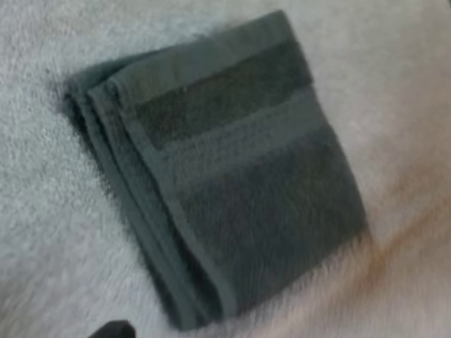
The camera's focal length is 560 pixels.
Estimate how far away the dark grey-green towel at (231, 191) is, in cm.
31.5
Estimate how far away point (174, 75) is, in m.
0.31
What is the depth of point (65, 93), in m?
0.28
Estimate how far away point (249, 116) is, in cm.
34.4
